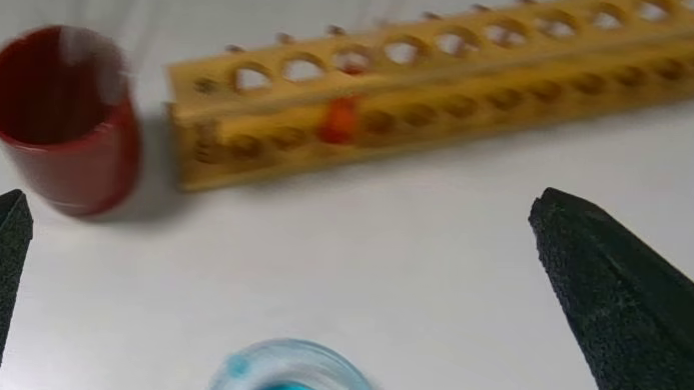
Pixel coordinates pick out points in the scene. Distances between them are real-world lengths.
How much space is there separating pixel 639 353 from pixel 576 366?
31.8cm

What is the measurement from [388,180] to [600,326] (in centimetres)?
33.2

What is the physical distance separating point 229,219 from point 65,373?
0.14 meters

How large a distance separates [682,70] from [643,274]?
0.44 meters

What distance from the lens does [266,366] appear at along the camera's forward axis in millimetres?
359

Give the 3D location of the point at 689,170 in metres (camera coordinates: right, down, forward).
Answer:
(0.223, -0.015, 0.475)

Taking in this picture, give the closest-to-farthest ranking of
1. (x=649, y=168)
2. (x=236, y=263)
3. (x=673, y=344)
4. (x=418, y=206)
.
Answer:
(x=673, y=344) < (x=236, y=263) < (x=418, y=206) < (x=649, y=168)

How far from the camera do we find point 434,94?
0.45 m

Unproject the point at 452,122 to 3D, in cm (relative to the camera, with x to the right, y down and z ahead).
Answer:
(6.6, -4.7, 44.7)

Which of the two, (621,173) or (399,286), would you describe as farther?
(621,173)

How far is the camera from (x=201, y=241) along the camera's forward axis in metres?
0.40

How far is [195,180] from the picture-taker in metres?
0.40

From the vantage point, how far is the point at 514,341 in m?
0.39

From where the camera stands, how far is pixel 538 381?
15.12 inches

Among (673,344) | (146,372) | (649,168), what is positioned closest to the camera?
(673,344)

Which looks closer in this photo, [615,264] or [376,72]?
[615,264]

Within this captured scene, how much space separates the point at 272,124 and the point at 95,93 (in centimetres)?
11.7

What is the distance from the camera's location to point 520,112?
46.4 cm

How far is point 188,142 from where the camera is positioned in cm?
41.0

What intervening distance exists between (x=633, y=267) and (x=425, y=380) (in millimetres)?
289

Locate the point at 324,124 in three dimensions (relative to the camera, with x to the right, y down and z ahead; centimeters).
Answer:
(-1.6, -4.5, 42.2)

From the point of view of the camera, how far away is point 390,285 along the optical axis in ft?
1.31

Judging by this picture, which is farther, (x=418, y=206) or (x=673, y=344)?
(x=418, y=206)
